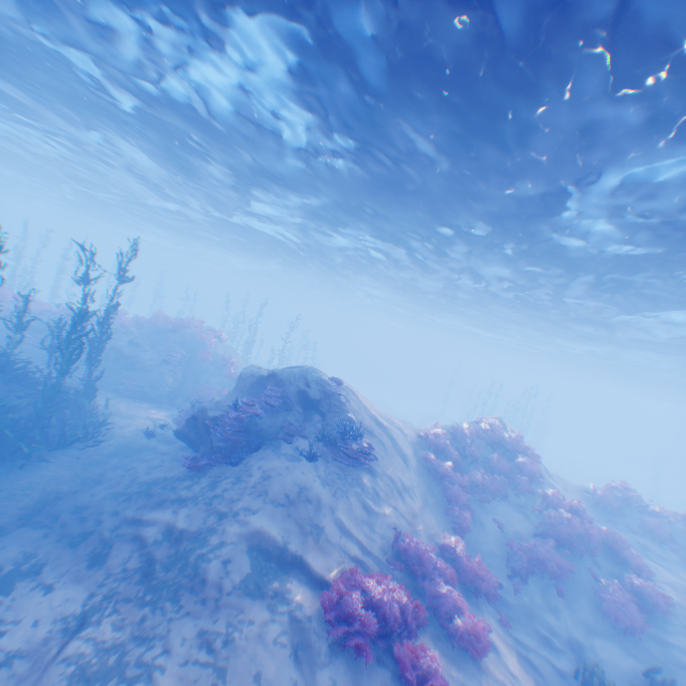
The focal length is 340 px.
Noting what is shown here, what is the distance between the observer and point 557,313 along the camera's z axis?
24750 mm

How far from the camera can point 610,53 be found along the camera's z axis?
648 cm

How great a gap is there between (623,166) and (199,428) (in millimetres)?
14765

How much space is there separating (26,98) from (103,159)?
534 cm

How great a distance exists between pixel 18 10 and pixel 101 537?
15.3m

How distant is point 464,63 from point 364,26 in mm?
2331

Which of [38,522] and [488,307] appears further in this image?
[488,307]

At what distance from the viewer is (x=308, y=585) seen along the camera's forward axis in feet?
24.4

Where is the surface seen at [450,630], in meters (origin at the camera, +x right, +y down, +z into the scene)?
(2.44, 6.52, 7.77)

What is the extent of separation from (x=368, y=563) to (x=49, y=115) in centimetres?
2456

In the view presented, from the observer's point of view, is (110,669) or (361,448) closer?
(110,669)

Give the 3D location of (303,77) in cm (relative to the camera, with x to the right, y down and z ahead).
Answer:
(-108, -734, 949)

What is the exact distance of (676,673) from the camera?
32.5 ft

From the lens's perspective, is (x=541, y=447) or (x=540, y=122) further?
(x=541, y=447)

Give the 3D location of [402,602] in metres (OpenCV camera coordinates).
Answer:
(1.27, 5.54, 7.30)

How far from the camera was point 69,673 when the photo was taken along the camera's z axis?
5.55 metres

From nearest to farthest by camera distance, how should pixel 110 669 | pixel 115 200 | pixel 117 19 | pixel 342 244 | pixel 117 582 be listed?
pixel 110 669 < pixel 117 582 < pixel 117 19 < pixel 342 244 < pixel 115 200

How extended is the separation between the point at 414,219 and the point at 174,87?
35.0 ft

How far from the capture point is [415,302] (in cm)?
3728

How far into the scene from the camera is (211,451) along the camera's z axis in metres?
10.6

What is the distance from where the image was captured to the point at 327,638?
6535 millimetres

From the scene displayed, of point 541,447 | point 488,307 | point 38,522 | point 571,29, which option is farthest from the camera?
point 541,447

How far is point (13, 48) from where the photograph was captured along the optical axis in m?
12.4
